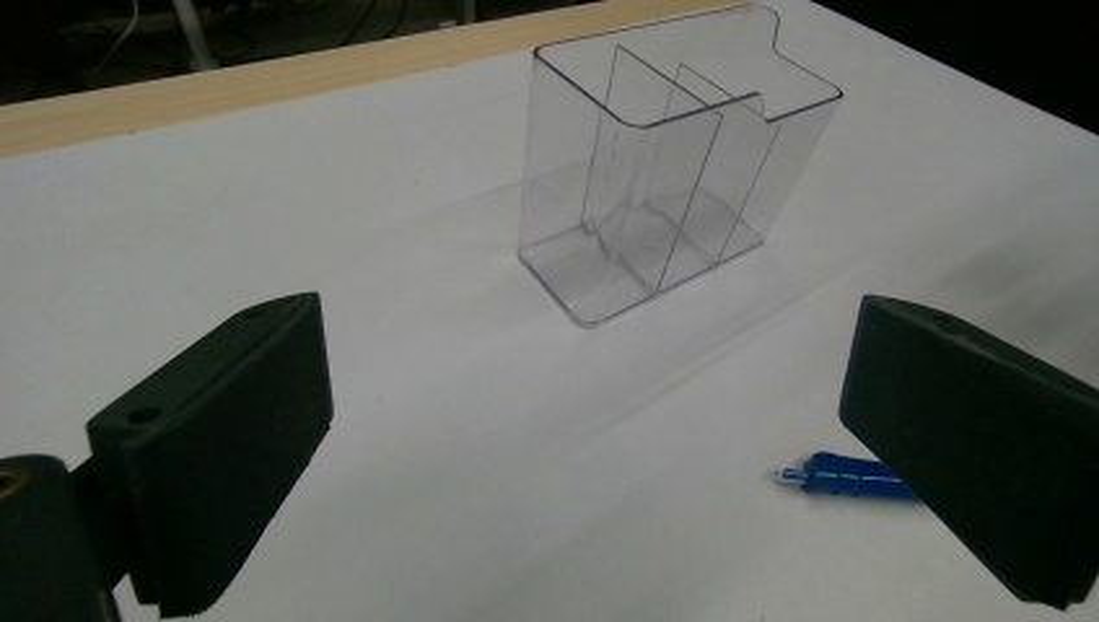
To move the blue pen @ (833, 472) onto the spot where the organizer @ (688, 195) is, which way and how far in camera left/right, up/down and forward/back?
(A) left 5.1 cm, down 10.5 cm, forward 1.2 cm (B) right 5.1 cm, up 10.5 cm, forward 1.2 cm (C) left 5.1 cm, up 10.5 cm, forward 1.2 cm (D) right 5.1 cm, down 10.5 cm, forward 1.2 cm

C

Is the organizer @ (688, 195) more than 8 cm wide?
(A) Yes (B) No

A

